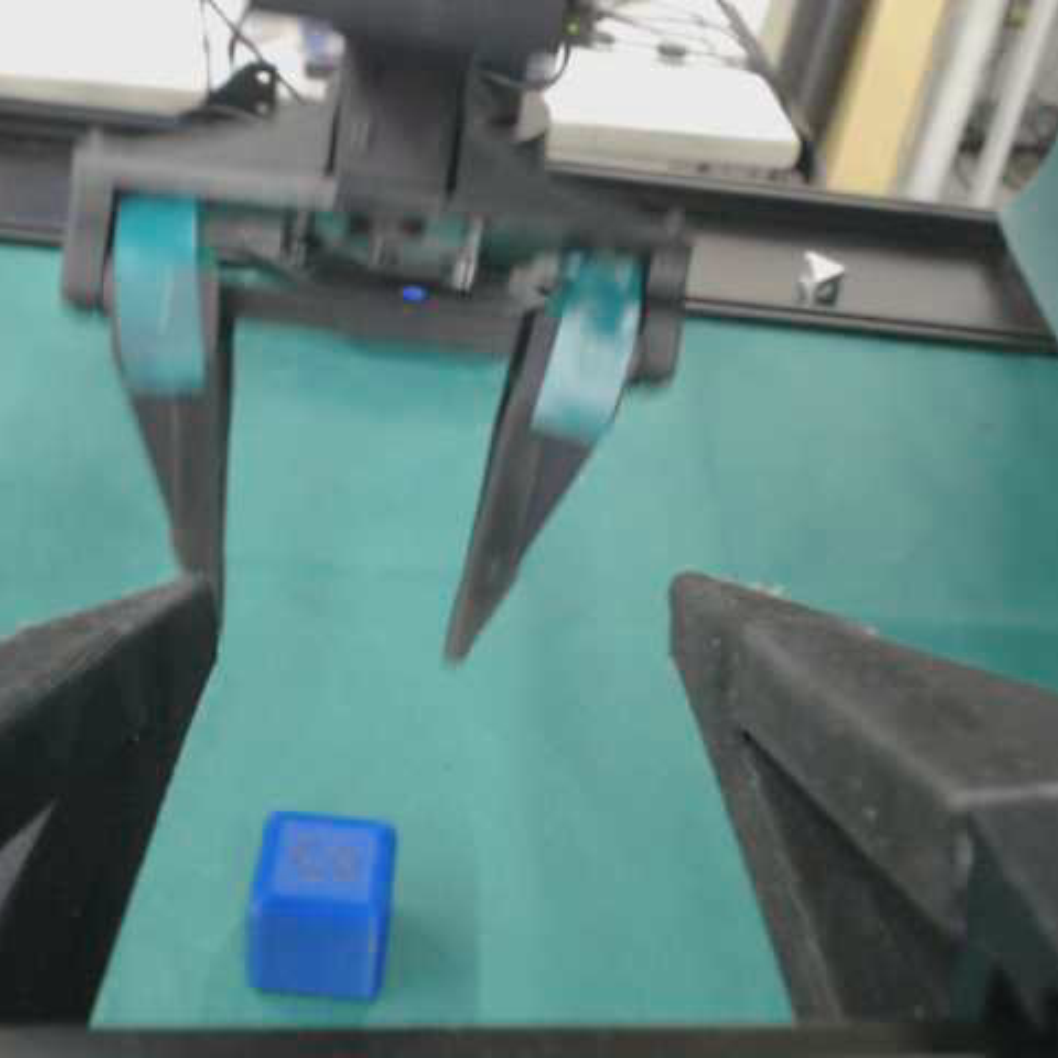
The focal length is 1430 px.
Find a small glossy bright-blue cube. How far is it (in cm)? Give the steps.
Pixel: (320, 902)
Opposite edges: (311, 993), (328, 819)
Size in pixels = √((328 - 311)² + (993 - 819)²) = 175 px
Physical size ≈ 4.6 cm
Depth = focal length · physical size / size in pixels = 1430 · 4.6 / 175 = 37.6 cm
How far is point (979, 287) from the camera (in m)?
0.770
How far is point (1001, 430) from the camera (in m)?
0.665
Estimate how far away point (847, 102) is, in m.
1.601
